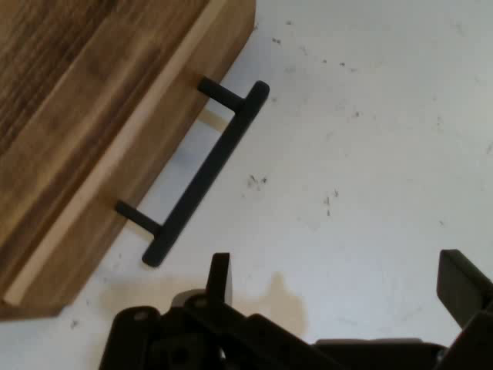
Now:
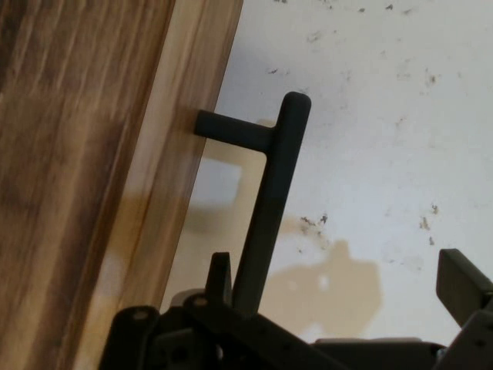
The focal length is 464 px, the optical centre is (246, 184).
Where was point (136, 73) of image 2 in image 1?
[176, 29]
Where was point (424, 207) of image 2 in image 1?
[331, 192]
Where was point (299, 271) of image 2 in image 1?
[238, 210]
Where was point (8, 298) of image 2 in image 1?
[76, 115]
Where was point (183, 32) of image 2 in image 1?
[206, 20]
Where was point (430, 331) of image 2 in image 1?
[313, 271]
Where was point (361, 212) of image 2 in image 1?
[290, 184]
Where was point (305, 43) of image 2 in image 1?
[284, 72]
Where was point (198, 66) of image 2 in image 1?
[210, 46]
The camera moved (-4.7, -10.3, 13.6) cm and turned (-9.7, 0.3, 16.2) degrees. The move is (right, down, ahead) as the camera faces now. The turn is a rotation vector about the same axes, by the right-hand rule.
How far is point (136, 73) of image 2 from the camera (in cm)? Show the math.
In image 1: (176, 29)
Lens distortion: small
With the camera's turn undone = (176, 29) rotated by (9.7, -0.3, -16.2) degrees = (114, -35)
Parallax in y = -35 - 73 = -108 px
Pixels from centre = -35 - 184 = -219 px
Depth = (focal length * move down - pixels from centre * move ahead) / parallax = (464 * (-10.3) - (-219) * 13.6) / (-108) = (-4779.2 - (-2978.4)) / (-108) = -1800.8 / (-108) = 16.7 cm
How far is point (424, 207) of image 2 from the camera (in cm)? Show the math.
In image 1: (331, 192)
Lens distortion: small
With the camera's turn undone = (331, 192) rotated by (9.7, -0.3, -16.2) degrees = (318, 90)
Parallax in y = 90 - 207 = -117 px
Pixels from centre = 90 - 184 = -94 px
Depth = (focal length * move down - pixels from centre * move ahead) / parallax = (464 * (-10.3) - (-94) * 13.6) / (-117) = (-4779.2 - (-1278.4)) / (-117) = -3500.8 / (-117) = 29.9 cm
